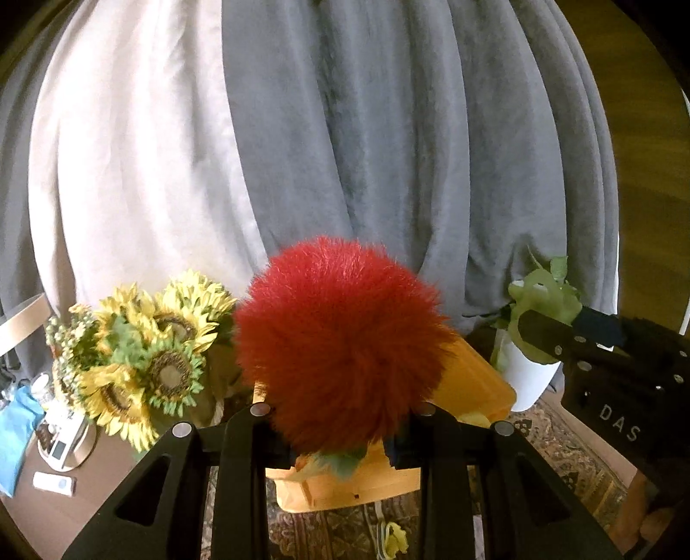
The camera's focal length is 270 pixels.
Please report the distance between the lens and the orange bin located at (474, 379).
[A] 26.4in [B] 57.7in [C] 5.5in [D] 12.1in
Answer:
[D] 12.1in
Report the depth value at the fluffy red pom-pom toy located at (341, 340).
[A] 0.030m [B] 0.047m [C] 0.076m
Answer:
[C] 0.076m
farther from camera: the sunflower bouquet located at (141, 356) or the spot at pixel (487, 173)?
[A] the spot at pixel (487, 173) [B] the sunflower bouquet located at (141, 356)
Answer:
[A] the spot at pixel (487, 173)
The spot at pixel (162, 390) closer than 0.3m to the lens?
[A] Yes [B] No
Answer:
[A] Yes
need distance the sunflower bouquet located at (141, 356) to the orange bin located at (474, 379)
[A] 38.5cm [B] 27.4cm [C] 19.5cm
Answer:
[A] 38.5cm
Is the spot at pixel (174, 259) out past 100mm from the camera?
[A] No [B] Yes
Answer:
[B] Yes
